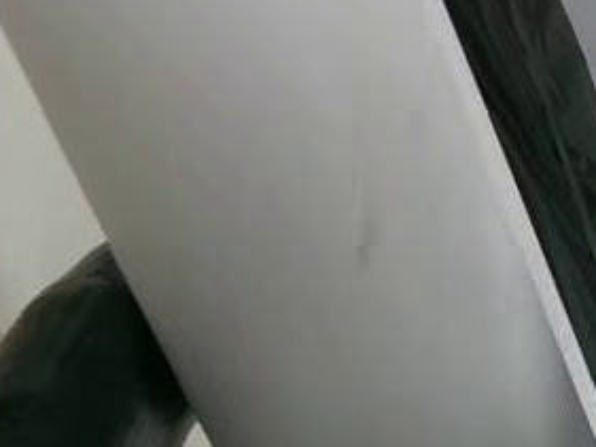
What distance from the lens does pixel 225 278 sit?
2.75 inches

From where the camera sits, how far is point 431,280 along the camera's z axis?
2.76 inches

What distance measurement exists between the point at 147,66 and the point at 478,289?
1.28 inches

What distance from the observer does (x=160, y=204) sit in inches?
2.75

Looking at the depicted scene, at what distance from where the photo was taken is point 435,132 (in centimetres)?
7.0

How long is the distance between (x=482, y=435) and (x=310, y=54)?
35 millimetres

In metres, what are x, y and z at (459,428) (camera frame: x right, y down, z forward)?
(0.014, 0.017, 0.071)

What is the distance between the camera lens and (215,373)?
0.241 feet

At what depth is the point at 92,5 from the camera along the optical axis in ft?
0.218

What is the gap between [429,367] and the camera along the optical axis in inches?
2.78

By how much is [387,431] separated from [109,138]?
33mm

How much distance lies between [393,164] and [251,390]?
0.074 feet

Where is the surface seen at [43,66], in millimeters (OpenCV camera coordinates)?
(-20, -13, 70)

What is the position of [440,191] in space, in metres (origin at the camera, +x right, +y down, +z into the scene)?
(0.012, -0.003, 0.070)

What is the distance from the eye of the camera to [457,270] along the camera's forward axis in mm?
71

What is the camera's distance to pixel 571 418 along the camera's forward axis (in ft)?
0.257

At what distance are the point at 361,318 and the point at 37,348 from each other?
0.026 m
